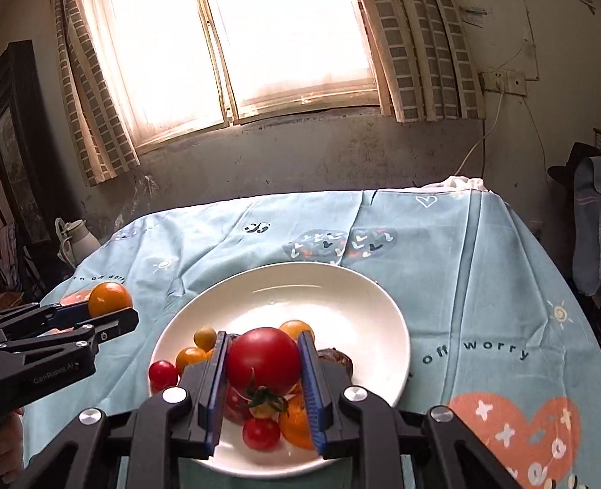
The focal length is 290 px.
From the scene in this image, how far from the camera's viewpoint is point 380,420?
64 millimetres

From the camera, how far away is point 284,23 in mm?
813

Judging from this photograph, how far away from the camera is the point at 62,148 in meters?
1.164

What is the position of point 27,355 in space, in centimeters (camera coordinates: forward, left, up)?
(9.2, 14.2, -5.6)

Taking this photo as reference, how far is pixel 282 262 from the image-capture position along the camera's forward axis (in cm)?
40.0

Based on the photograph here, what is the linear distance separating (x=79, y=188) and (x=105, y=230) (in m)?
0.309

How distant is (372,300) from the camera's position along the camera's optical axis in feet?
0.972

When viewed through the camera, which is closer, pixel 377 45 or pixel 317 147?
pixel 377 45

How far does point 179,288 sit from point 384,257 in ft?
0.954

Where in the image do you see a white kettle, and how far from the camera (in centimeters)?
(75, 237), 87.4 centimeters

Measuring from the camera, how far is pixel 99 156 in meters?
0.964

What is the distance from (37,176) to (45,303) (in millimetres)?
1198

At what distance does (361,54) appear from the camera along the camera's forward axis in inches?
32.96

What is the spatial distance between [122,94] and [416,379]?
1.471 m

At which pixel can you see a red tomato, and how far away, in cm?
(263, 361), 10.0 cm

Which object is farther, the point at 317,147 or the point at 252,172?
the point at 252,172

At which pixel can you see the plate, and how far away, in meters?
(365, 303), 0.300 meters

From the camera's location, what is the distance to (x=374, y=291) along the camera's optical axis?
0.299 m

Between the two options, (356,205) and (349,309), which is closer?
(349,309)

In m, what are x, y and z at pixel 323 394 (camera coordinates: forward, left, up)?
(0.079, -0.008, -0.045)
